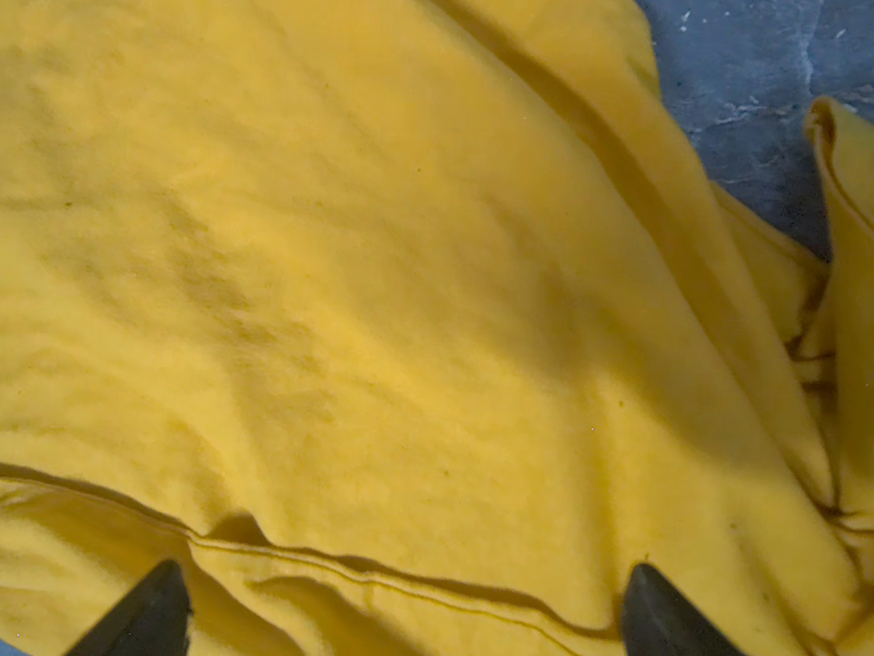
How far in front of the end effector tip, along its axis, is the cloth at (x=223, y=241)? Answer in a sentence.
For the fingertips to be even with the cloth at (x=223, y=241), the arm must advance 133 millimetres.
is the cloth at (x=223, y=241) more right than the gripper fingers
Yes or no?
No
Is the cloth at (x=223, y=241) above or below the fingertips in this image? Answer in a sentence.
In the image, the cloth at (x=223, y=241) is above the fingertips.
